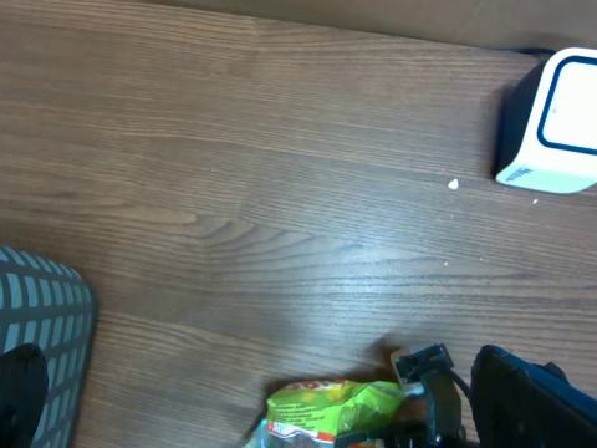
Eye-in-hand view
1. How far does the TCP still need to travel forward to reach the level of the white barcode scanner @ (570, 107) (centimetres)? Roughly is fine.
approx. 32 cm
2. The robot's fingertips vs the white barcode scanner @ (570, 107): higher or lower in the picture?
lower
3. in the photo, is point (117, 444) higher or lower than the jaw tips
lower
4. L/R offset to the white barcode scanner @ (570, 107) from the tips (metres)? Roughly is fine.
0.30 m to the right
